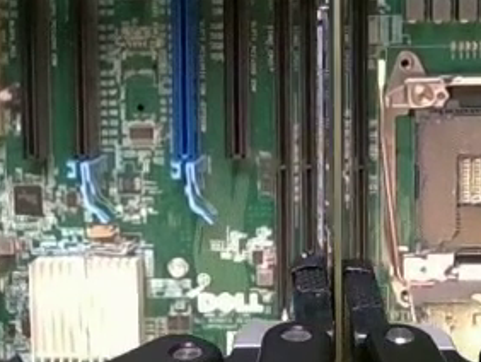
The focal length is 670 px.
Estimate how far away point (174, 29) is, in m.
0.27
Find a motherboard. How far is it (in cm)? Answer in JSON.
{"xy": [137, 93], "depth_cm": 27.2}
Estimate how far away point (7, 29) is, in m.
0.27
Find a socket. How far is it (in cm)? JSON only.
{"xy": [480, 168], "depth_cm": 26.7}
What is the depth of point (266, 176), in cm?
27.2
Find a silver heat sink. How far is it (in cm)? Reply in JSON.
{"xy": [82, 306], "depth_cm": 26.7}
